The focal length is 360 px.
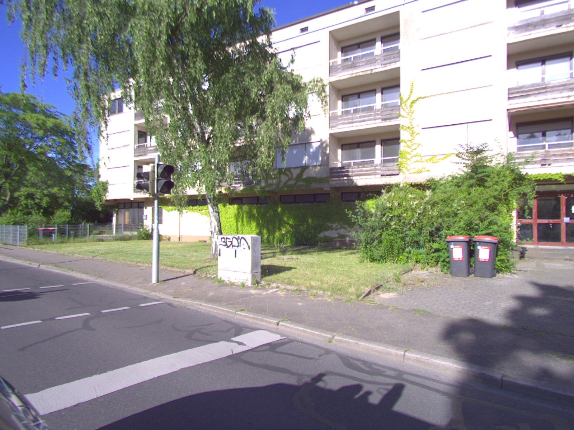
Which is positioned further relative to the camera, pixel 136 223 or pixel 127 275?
pixel 136 223

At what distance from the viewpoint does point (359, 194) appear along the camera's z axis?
2004 cm

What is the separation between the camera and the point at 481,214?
9.91m

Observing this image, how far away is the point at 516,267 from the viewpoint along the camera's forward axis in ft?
31.9

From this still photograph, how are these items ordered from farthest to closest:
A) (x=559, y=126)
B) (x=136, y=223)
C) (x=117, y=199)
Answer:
(x=136, y=223)
(x=117, y=199)
(x=559, y=126)

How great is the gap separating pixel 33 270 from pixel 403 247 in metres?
13.0

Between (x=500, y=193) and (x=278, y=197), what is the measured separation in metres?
14.4

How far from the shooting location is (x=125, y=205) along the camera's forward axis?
31.2m

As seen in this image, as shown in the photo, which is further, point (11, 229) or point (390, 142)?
point (11, 229)

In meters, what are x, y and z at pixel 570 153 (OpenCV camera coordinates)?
(11.28, -2.39, 14.05)

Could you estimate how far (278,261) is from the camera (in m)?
11.8

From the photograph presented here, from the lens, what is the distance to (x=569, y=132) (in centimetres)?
1620

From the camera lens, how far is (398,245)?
11211mm

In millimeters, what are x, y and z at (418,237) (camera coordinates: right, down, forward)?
(4075, 677, 11065)

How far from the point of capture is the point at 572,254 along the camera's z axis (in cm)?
1334

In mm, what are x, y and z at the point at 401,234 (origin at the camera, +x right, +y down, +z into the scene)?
(3648, 611, 11357)

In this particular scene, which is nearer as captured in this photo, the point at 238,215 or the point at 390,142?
the point at 390,142

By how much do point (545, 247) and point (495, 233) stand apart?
25.9ft

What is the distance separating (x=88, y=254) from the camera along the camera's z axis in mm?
17024

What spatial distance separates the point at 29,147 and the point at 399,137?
30.6 metres

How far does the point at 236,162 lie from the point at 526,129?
13.4 m

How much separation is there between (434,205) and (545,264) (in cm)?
544

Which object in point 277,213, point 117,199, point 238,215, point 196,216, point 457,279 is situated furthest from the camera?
point 117,199
